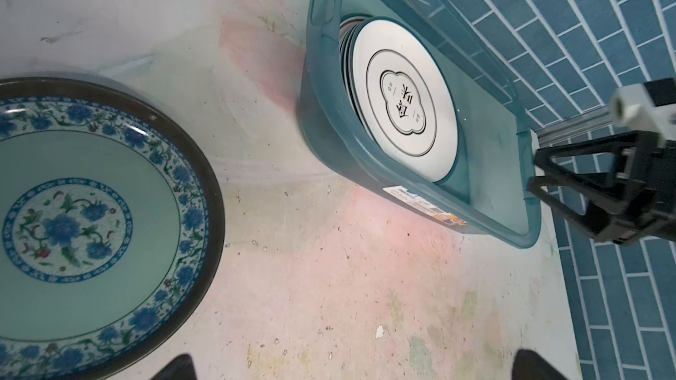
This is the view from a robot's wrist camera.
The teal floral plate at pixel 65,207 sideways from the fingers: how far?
16.3 cm to the left

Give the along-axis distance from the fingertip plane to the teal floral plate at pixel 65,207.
9.1 cm

